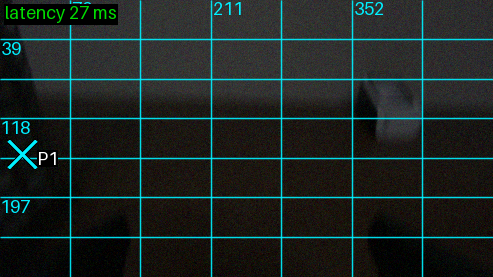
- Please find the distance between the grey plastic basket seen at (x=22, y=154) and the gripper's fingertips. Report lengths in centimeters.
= 27.2
